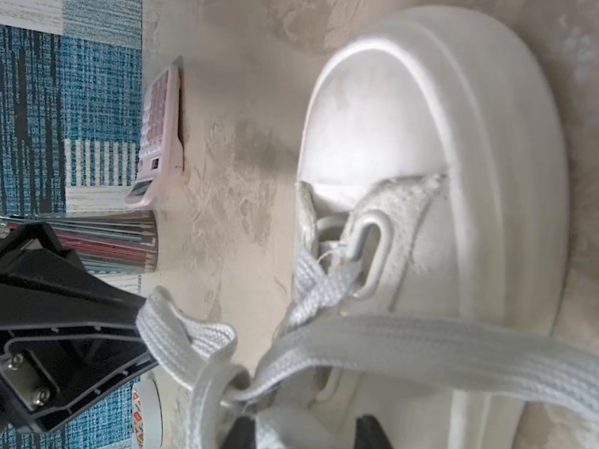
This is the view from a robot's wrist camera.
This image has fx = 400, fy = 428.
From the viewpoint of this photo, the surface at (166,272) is 52cm away.
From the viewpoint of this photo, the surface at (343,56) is 13cm away.
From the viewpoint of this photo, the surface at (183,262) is 45cm away.
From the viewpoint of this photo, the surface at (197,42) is 38cm away.
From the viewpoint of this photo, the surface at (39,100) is 60cm away.
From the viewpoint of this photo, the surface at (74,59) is 61cm away.
